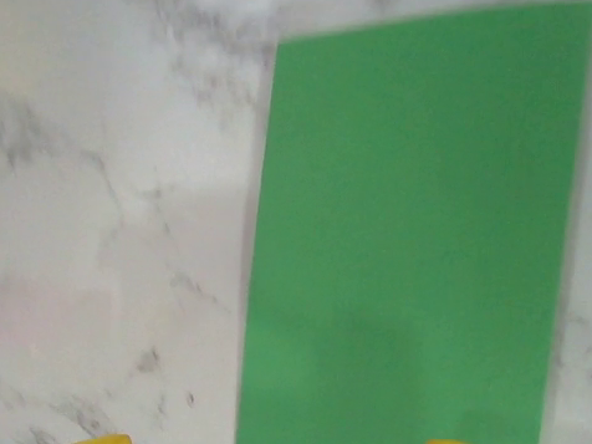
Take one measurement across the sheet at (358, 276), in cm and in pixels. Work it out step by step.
True size: about 9.9 cm
Opposite edges: (252, 264), (556, 300)
Apparent size = sqrt((556 - 252)^2 + (300 - 264)^2) = 306 px
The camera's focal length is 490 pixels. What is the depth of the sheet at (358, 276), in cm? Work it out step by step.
Depth = focal length * true size / apparent size = 490 * 9.9 / 306 = 15.9 cm
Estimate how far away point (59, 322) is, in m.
0.235
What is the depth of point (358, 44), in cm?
16.6
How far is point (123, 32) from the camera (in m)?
0.221
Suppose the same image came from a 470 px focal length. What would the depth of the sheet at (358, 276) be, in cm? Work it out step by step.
Depth = focal length * true size / apparent size = 470 * 9.9 / 306 = 15.2 cm
